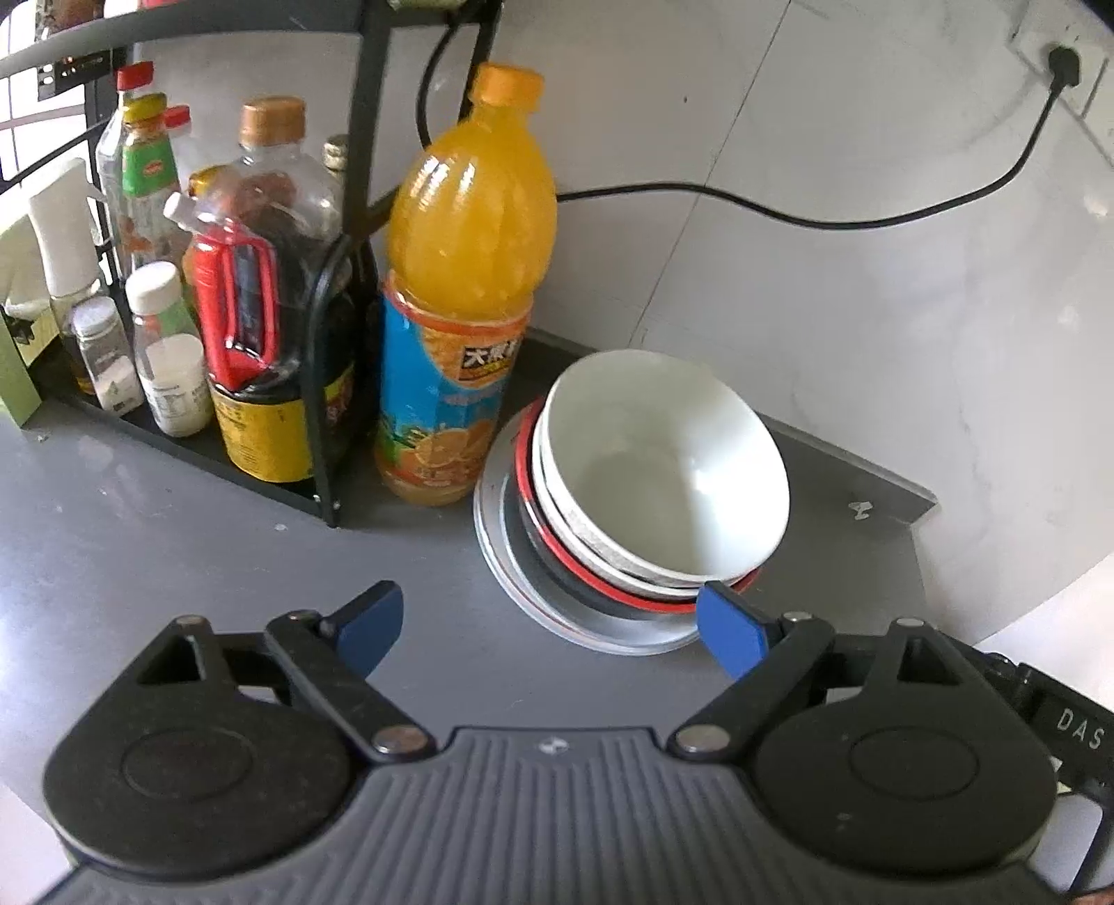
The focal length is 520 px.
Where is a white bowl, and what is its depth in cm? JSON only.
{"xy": [663, 469], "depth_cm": 36.9}
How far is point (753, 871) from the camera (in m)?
0.036
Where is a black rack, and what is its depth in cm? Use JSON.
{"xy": [322, 482], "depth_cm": 33.4}
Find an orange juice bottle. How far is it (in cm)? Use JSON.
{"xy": [473, 218], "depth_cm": 22.8}
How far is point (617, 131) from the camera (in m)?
0.330
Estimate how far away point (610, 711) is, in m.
0.343
